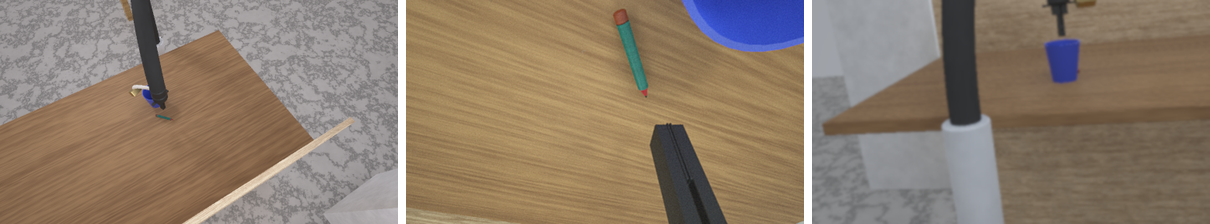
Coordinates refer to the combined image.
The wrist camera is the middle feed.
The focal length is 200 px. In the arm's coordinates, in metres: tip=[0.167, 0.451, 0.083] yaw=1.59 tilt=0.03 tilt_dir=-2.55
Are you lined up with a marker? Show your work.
Marker: at (631, 49)
Where the gripper would land: (641, 61)
Offset right in the image ≈ -0.013 m
Offset up in the image ≈ 0.017 m
Image right, in the arm's axes = (cos(yaw), sin(yaw)) = (cos(1.59), sin(1.59)) = (-0.019, 1.000)
Image up, in the arm's axes = (-sin(yaw), cos(yaw)) = (-1.000, -0.019)
Move = offset right × image right + offset up × image up = -0.013 × (-0.019, 1.000) + 0.017 × (-1.000, -0.019) = (-0.017, -0.013) m
Target = tip + move = (0.167, 0.451) + (-0.017, -0.013) = (0.150, 0.438) m
Length of the move = √((-0.017)² + (-0.013)²) = 0.021 m
Lined up (within 0.02 m)? 0.021 ≥ 0.02, so no
